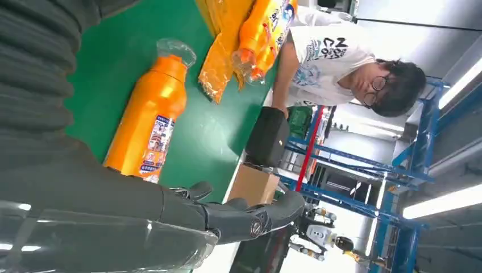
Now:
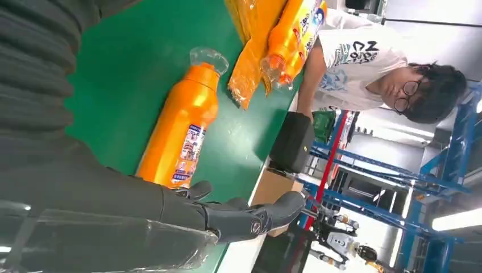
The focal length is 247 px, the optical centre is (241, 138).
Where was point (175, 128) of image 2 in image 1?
[142, 118]
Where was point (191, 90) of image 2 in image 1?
[158, 81]
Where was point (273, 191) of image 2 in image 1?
[250, 187]
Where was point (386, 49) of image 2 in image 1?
[354, 45]
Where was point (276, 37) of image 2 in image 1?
[246, 31]
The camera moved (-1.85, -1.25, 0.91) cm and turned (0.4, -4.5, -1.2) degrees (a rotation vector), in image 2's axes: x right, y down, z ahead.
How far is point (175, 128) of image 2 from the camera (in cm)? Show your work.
Same point in image 1: (142, 118)
Lens distortion: small
Without the rotation = (142, 118) rotated by (-0.4, 4.5, 1.2) degrees = (164, 118)
Shift in x = 164 - 175 = -11 px
Pixels from centre = 164 - 241 = -77 px
Depth = (focal length × move right - pixels from centre × move ahead) / shift = (247 × (-1.85) - (-77) × 0.91) / (-11) = (-456.95 - (-70.07)) / (-11) = -386.88 / (-11) = 35.2 cm
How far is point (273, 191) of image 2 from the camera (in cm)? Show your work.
Same point in image 1: (250, 187)
Lens distortion: small
Without the rotation = (250, 187) rotated by (-0.4, 4.5, 1.2) degrees = (268, 189)
Shift in x = 268 - 273 = -5 px, too small to triangulate
Depth ≈ 90.3 cm
